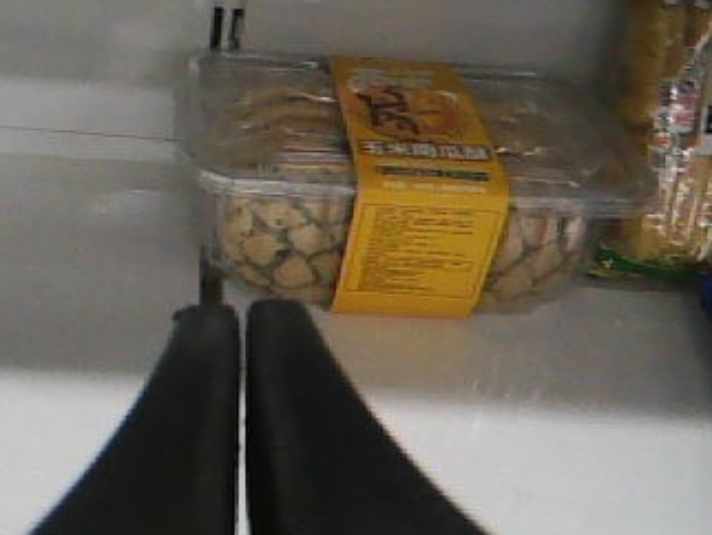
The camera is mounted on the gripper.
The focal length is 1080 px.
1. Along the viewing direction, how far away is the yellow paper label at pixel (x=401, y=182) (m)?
about 0.526m
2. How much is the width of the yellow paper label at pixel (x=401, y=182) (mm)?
about 75mm
